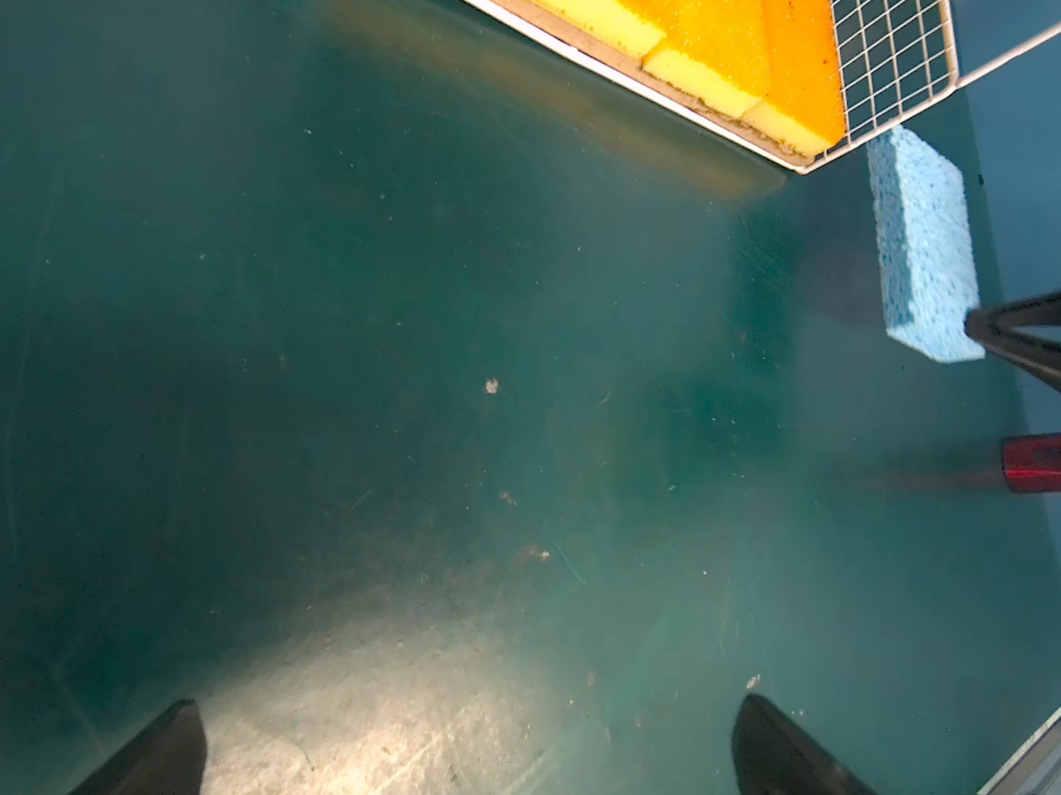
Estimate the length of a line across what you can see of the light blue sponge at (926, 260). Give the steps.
Actual span: about 12.6 cm
Edges: (913, 134), (937, 360)
Span in the image = sqrt((937 - 913)^2 + (360 - 134)^2) = 227 px
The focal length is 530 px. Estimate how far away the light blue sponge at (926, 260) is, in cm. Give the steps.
Distance = focal length * actual span / span in the image = 530 * 12.6 / 227 = 29.4 cm
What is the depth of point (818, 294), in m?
0.32
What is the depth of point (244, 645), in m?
0.14
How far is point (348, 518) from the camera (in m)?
0.16
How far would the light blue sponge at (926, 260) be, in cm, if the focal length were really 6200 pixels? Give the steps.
Distance = focal length * actual span / span in the image = 6200 * 12.6 / 227 = 344.1 cm
